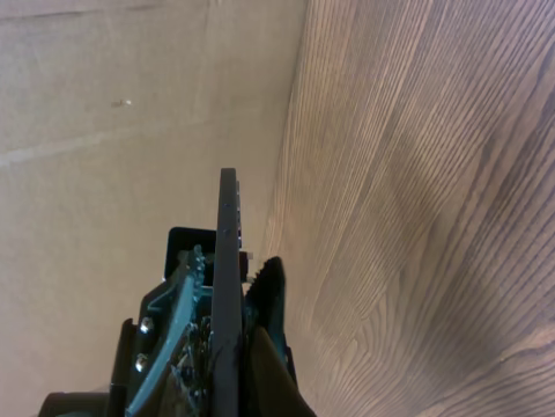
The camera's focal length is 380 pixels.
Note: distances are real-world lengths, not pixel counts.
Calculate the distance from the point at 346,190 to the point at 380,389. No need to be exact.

approximately 0.30m

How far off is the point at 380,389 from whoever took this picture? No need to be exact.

approximately 0.56m

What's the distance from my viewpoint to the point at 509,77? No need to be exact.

approximately 0.30m

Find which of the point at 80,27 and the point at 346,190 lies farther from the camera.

the point at 346,190

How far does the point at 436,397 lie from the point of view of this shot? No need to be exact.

approximately 0.47m

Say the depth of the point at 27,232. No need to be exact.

approximately 0.45m

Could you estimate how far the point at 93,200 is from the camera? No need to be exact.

approximately 0.47m

